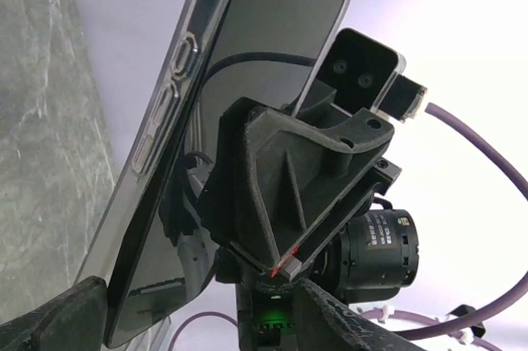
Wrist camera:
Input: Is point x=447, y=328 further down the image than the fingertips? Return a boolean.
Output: true
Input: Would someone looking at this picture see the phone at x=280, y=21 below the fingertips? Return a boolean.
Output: false
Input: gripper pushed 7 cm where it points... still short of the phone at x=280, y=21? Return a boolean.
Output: false
